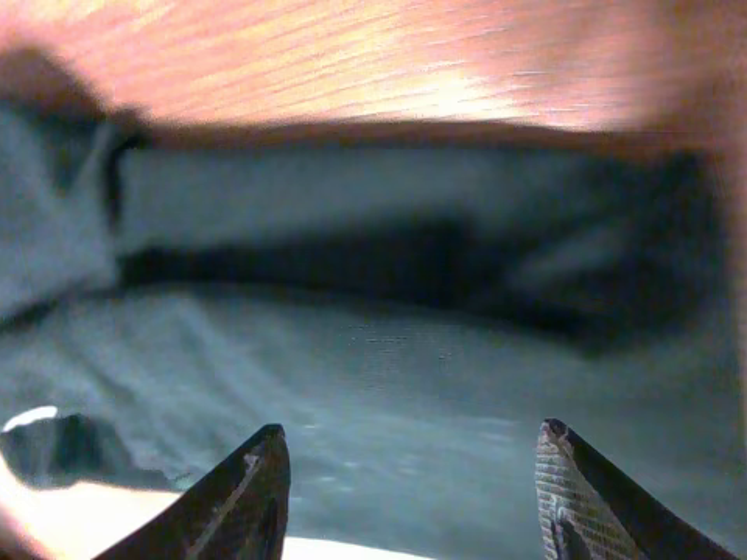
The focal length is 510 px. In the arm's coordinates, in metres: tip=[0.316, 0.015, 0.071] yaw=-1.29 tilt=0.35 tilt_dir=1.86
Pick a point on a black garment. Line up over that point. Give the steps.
Black garment: pixel (405, 301)
Where the gripper would land: (483, 311)
Gap right in the picture: about -0.025 m
Gap up in the picture: about -0.002 m
Picture right, in the arm's axes = (cos(yaw), sin(yaw)) = (cos(-1.29), sin(-1.29)) = (0.277, -0.961)
Picture up, in the arm's axes = (-sin(yaw), cos(yaw)) = (0.961, 0.277)
Move = gap right * picture right + gap up * picture up = -0.025 * (0.277, -0.961) + (-0.002) * (0.961, 0.277) = (-0.009, 0.023) m
Goal = tip + move = (0.316, 0.015) + (-0.009, 0.023) = (0.307, 0.038) m
Distance to move = sqrt((-0.009)^2 + 0.023^2) = 0.025 m
Already lined up (within 0.02 m)? 0.025 >= 0.02, so no
